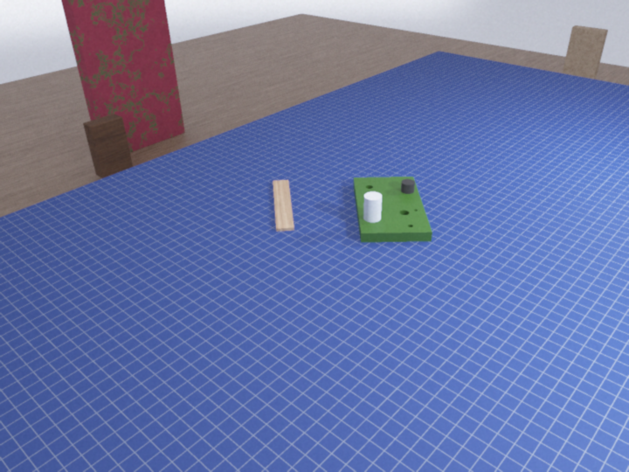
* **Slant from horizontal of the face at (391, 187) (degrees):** 0
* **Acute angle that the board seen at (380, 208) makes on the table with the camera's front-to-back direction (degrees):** 1
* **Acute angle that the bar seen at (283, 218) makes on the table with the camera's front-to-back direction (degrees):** 5
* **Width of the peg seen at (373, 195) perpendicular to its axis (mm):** 27
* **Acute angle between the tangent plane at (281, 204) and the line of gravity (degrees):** 90
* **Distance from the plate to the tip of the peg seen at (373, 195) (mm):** 40
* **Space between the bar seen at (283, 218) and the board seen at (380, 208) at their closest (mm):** 104
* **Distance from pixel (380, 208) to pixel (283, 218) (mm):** 161
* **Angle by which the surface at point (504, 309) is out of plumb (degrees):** 90
